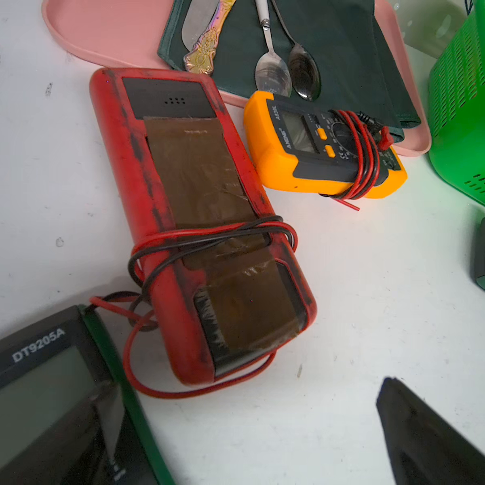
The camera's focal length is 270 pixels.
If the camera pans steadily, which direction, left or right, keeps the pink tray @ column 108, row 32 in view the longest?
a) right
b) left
b) left
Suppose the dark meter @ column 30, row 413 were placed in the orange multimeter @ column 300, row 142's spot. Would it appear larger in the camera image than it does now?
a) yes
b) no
b) no
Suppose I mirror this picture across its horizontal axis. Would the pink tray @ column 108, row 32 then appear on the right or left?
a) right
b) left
b) left
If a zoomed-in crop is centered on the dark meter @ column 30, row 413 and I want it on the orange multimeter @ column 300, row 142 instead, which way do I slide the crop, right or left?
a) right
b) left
a) right
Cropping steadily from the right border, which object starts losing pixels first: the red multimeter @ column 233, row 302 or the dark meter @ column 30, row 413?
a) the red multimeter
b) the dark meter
a) the red multimeter
